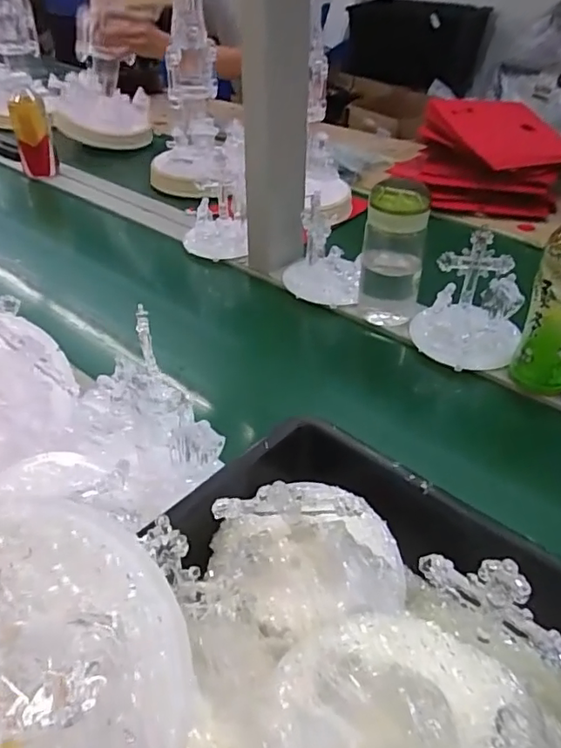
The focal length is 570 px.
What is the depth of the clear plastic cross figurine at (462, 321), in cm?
65.9
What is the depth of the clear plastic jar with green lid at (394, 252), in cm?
68.9
